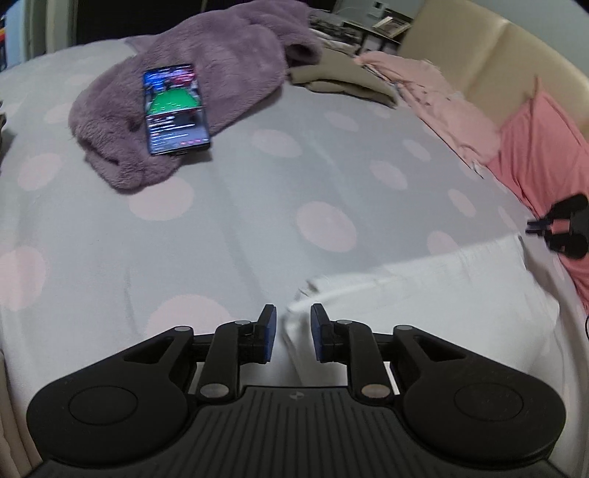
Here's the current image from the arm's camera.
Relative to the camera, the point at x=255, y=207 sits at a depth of 27 cm.
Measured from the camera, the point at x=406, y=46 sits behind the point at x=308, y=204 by 56 cm.
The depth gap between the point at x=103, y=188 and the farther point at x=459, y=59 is 45 cm.
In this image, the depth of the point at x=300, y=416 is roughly 5 cm.
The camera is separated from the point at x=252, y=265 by 23 cm.
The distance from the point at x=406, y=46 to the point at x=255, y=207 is 112 cm.
